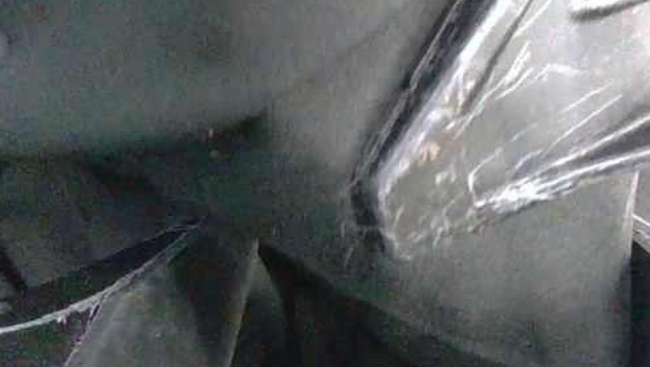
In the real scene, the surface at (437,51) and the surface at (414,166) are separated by 0.013 m, point to point.
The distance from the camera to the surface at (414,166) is 0.063 m.
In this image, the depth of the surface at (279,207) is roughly 0.075 m.
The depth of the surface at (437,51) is 0.061 m.
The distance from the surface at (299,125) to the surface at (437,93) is 0.018 m.
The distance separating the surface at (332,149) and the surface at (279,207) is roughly 0.012 m.
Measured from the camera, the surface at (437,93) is 0.060 m away.
